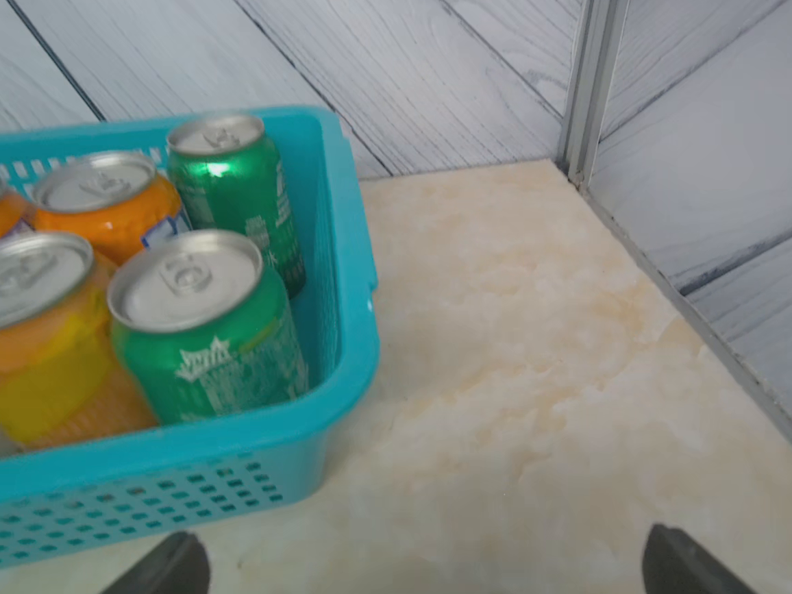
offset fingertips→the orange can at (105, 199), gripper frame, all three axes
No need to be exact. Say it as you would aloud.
Left: one hundred fifty-two millimetres, up: twenty-two millimetres and forward: one hundred forty-two millimetres
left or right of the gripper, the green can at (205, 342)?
Left
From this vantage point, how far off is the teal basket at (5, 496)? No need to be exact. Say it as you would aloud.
One hundred twenty-six millimetres
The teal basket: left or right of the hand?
Left
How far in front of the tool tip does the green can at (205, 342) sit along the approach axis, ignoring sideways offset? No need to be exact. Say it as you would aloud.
Sixty-eight millimetres
